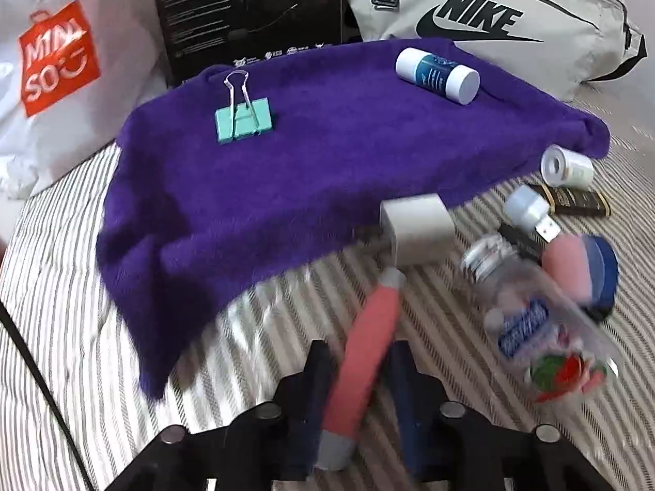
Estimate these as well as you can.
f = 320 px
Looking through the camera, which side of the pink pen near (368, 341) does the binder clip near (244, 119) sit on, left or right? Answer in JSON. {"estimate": "left"}
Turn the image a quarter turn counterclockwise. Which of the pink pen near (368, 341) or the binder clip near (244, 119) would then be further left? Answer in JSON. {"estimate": "the binder clip"}
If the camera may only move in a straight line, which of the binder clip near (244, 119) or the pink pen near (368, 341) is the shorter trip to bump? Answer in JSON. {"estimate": "the pink pen"}
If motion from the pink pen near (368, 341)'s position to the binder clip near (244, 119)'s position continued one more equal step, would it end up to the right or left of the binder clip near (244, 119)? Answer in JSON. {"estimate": "left"}
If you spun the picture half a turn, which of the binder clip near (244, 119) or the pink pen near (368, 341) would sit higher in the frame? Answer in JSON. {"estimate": "the pink pen"}
